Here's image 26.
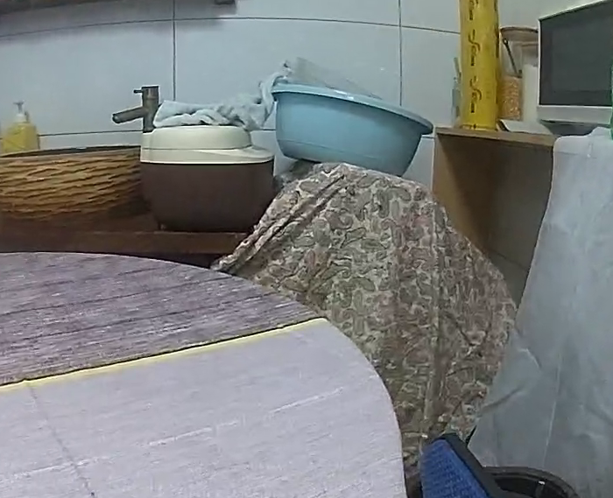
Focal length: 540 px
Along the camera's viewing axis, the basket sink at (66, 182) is 94.7 cm out.
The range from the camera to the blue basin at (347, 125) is 101.0 cm.
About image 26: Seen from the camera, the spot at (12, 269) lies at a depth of 65.6 cm.
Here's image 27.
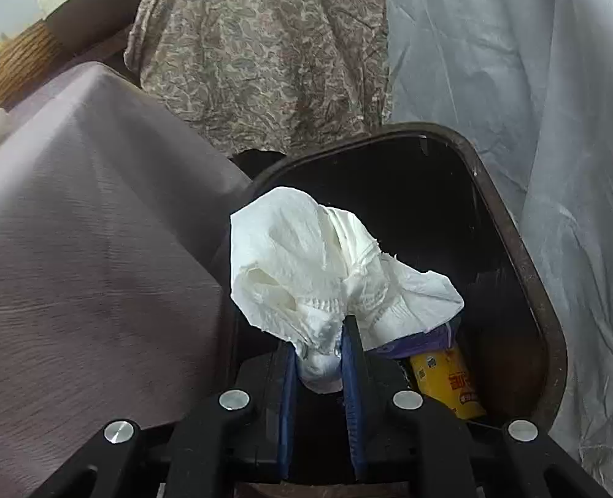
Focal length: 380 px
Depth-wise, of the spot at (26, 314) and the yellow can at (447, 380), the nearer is the spot at (26, 314).
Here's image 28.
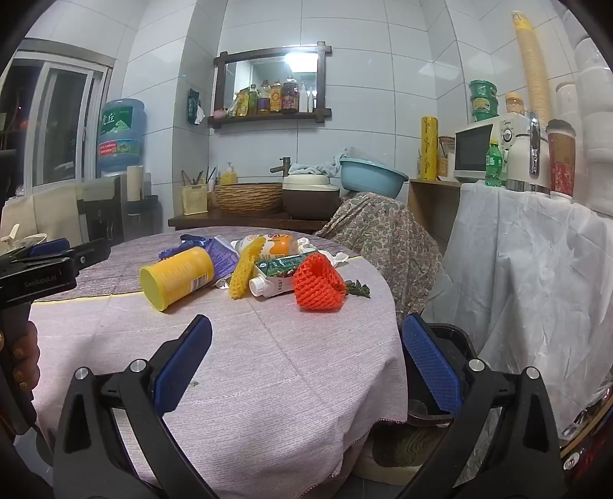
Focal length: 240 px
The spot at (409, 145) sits 125.3 cm from the camera.
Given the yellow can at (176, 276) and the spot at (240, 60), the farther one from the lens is the spot at (240, 60).
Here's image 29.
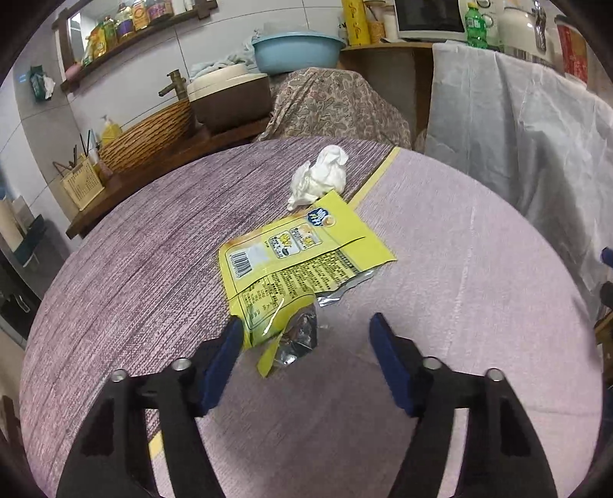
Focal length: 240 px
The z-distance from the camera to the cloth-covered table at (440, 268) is 15.8 cm.
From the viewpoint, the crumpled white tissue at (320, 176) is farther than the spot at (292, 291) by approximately 5.1 cm.
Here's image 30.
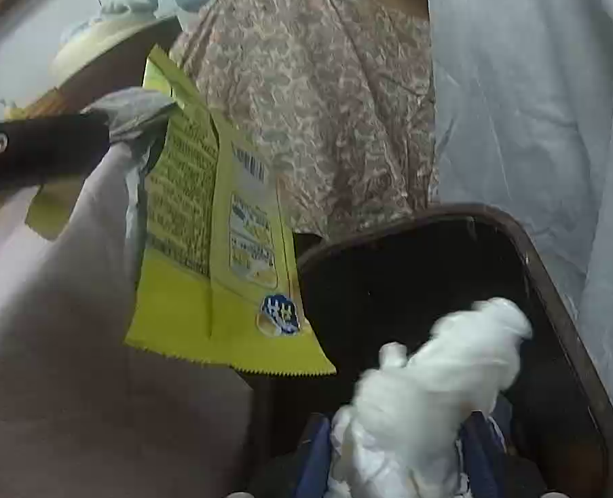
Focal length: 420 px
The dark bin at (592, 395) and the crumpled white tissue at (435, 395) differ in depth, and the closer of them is the crumpled white tissue.
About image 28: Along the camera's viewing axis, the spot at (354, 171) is 100.3 cm out.
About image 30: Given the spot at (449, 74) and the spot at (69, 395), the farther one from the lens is the spot at (449, 74).
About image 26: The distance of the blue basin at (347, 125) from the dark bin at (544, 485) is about 71.7 cm.
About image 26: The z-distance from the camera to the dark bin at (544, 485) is 52.6 cm.
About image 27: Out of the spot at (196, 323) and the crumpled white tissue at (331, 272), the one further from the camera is the spot at (196, 323).
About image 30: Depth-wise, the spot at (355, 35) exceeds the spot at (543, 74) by 38.2 cm.
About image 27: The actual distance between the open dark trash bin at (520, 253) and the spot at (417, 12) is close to 36.0 cm.
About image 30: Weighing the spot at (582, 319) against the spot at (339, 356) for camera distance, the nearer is the spot at (582, 319).
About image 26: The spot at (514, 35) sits 113.3 cm from the camera.
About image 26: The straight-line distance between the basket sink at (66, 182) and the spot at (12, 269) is 33.5 cm.
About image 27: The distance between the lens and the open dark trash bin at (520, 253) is 20.6 cm.
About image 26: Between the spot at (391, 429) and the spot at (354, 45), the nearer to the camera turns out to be the spot at (391, 429).
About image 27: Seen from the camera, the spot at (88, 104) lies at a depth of 21.1 cm.
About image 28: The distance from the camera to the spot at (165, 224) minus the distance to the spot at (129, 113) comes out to 33.5 cm.
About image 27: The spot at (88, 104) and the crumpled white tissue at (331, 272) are 20.5 cm apart.
